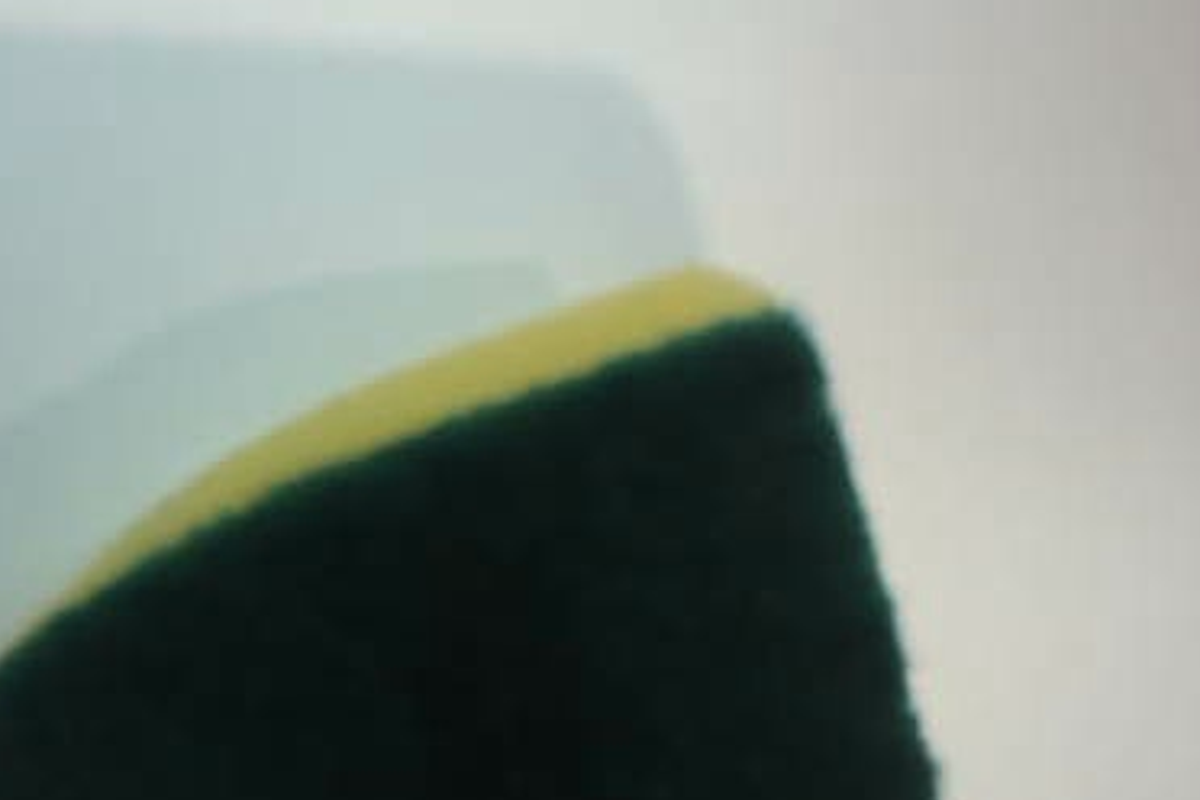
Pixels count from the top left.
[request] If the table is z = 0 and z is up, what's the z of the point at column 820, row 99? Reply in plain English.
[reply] It's 0 in up.
